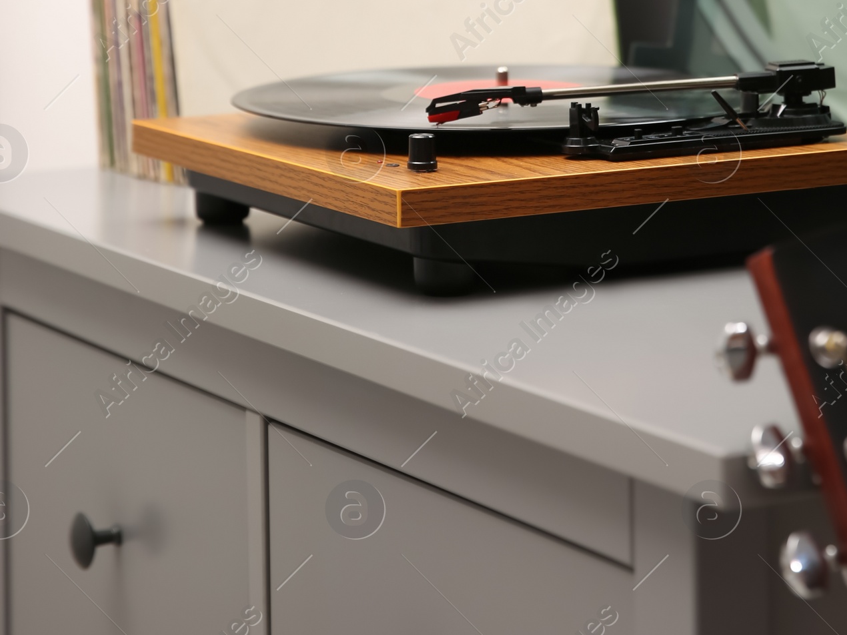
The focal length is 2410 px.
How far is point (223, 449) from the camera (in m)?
1.330
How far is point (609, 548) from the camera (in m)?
1.091
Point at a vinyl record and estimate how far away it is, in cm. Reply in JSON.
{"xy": [429, 85], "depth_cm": 142.7}
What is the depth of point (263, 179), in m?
1.350
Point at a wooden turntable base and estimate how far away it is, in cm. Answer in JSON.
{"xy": [498, 179], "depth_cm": 123.6}
